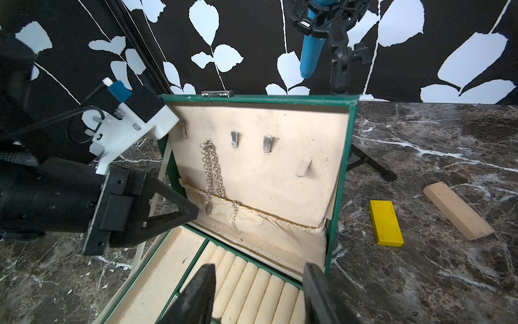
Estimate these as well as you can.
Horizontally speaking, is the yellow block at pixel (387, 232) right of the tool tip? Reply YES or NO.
YES.
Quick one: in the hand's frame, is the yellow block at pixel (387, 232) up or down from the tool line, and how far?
0.096 m down.
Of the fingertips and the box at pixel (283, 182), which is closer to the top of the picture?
The box at pixel (283, 182).
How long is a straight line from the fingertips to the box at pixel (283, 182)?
0.101 m.
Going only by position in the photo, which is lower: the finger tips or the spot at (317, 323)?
The spot at (317, 323).
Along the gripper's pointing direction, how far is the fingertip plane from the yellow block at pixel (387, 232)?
0.121 m.
